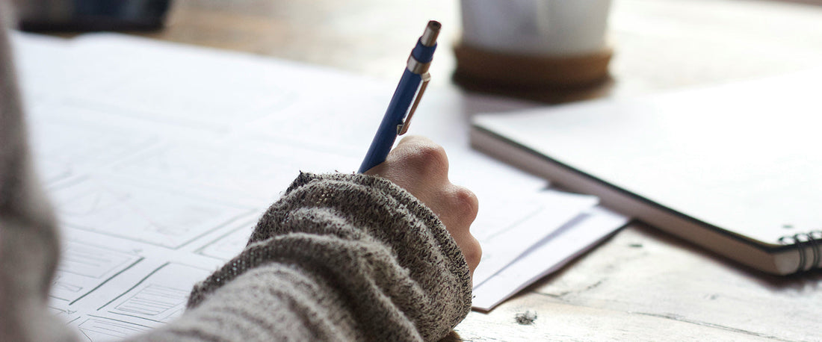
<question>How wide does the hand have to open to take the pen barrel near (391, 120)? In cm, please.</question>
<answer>In reality, the pen barrel near (391, 120) is 1.0cm wide.</answer>
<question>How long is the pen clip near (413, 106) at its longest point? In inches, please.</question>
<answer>The longest measurement of the pen clip near (413, 106) is around 1.4in.</answer>
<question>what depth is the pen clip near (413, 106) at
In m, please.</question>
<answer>The estimated depth of the pen clip near (413, 106) from the camera is 0.589m.</answer>
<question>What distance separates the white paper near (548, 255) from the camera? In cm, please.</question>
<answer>The distance between the lens and the white paper near (548, 255) is 63.9cm.</answer>
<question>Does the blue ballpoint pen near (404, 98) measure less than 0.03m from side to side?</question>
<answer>yes</answer>
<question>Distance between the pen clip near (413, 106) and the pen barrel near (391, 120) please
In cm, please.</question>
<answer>As the crow flies, the pen clip near (413, 106) to the pen barrel near (391, 120) is 1.5cm.</answer>
